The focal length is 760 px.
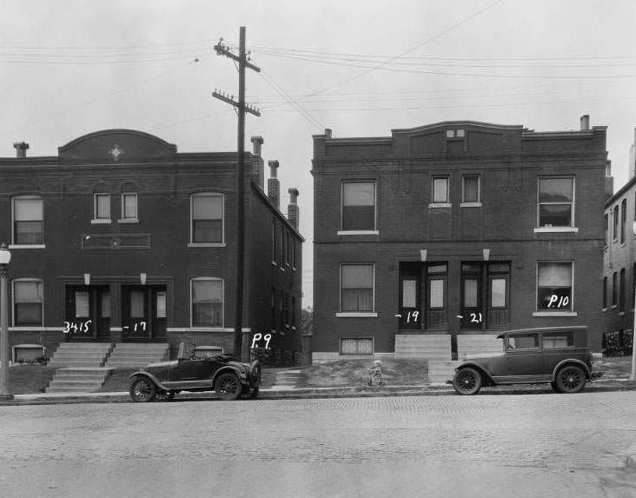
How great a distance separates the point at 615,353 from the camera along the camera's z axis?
1272 inches

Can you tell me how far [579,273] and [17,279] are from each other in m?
19.9

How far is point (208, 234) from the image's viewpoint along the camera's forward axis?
91.0ft

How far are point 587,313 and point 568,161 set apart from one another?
5.24m

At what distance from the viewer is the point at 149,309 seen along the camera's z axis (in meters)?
28.0

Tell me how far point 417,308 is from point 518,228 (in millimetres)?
4456

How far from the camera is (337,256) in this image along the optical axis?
88.9 ft

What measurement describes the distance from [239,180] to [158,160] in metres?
5.48

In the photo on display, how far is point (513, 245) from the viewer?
1042 inches

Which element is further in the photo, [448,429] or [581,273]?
[581,273]

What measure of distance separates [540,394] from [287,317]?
1990 cm

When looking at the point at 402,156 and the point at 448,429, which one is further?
the point at 402,156

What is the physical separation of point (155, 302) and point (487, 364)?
14.2 meters

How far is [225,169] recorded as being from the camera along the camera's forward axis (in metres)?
27.6

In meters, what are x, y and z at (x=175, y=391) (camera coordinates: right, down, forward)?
(-3.51, 3.52, 18.82)

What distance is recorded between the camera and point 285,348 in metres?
35.5

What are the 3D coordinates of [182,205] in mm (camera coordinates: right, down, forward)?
(-4927, -1575, 27597)

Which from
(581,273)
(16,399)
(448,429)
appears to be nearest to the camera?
(448,429)

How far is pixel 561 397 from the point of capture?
51.8 feet

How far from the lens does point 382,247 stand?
88.4ft

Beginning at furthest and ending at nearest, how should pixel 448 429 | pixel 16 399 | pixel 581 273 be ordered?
pixel 581 273, pixel 16 399, pixel 448 429

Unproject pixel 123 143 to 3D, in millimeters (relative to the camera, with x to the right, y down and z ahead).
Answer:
(-7052, -3818, 27627)
